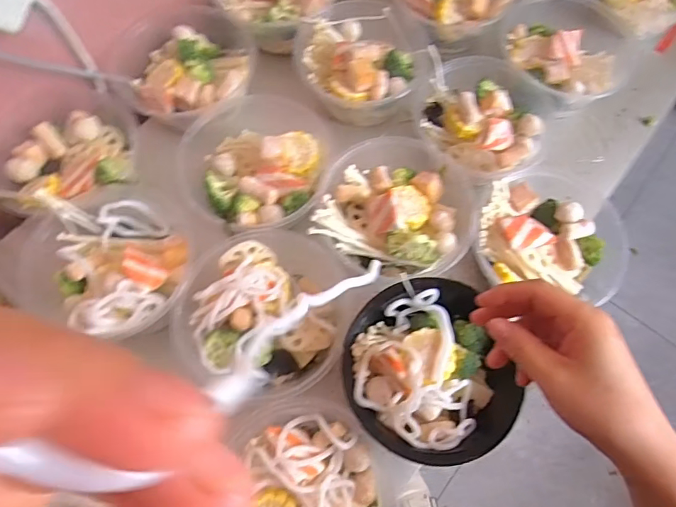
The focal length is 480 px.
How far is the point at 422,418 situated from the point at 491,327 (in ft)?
0.515

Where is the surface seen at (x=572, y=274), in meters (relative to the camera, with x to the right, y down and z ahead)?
(0.258, 0.024, 0.508)

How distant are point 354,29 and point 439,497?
1156 millimetres

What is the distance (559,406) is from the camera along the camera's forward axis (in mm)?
295

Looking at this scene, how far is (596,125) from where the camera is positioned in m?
0.625

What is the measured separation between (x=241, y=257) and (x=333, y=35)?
32.0 centimetres

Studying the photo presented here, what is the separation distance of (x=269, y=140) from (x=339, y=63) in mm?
140

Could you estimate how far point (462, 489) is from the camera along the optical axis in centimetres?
124.7

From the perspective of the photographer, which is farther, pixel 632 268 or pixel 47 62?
pixel 632 268

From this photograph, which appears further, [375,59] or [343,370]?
[375,59]

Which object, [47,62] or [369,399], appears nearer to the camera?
[369,399]

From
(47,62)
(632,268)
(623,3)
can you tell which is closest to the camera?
(47,62)

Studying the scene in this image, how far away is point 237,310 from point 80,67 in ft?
1.177

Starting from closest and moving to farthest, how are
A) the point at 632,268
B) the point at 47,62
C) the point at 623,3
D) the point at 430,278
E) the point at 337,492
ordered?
the point at 337,492
the point at 430,278
the point at 47,62
the point at 623,3
the point at 632,268

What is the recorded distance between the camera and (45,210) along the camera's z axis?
0.496 m

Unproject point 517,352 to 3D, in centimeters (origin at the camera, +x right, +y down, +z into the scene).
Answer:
(12.1, 6.7, 31.5)

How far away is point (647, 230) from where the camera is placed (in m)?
1.532

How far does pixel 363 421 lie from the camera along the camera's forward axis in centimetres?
43.2

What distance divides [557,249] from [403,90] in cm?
26.0

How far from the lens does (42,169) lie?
57.5 cm

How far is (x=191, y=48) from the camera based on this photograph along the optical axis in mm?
615

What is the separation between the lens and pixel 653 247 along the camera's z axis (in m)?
1.466

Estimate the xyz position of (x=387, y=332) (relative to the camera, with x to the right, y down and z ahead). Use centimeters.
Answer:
(5.0, 7.9, 47.3)
